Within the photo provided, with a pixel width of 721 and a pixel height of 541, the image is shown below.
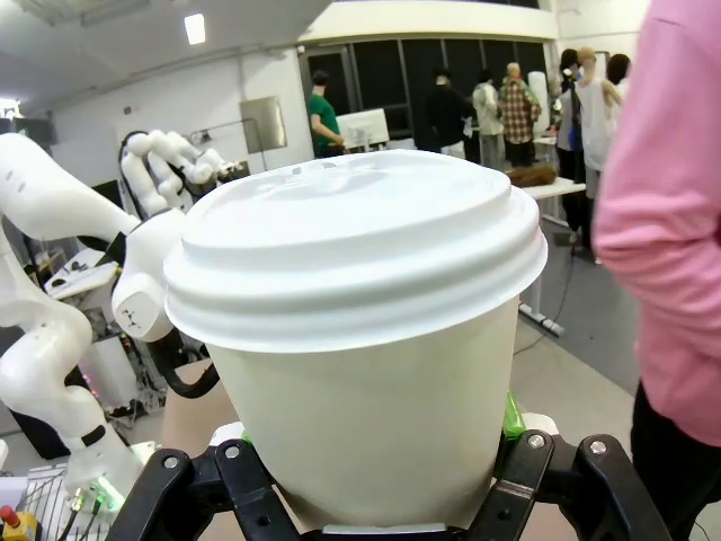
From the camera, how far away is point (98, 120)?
491.0 centimetres

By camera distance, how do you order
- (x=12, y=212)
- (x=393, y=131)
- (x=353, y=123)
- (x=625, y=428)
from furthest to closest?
(x=393, y=131) → (x=353, y=123) → (x=625, y=428) → (x=12, y=212)

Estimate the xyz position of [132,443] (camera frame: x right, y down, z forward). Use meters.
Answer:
(-1.203, 0.867, 1.818)

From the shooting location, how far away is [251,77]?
216.93 inches

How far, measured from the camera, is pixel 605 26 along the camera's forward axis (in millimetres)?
5389

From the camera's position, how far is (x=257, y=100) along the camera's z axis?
18.487 ft

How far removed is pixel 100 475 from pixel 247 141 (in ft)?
19.126

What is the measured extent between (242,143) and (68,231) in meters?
5.776

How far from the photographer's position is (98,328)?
2.047m

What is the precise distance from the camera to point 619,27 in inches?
204.12

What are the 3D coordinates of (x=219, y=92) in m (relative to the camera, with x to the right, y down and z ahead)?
(-2.093, -2.757, 5.425)

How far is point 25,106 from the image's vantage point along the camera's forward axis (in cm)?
378.5

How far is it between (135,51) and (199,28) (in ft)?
2.661

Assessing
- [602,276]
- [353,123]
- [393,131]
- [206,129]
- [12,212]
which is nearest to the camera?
[12,212]

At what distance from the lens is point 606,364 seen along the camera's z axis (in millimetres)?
1874

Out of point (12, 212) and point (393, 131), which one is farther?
point (393, 131)

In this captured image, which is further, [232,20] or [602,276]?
[232,20]

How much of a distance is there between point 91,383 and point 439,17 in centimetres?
679.1

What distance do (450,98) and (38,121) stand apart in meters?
5.558

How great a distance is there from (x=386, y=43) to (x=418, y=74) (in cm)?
73.0

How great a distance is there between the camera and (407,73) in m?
6.010

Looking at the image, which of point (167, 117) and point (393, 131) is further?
point (393, 131)

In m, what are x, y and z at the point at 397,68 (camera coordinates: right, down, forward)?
(0.585, -3.360, 5.956)
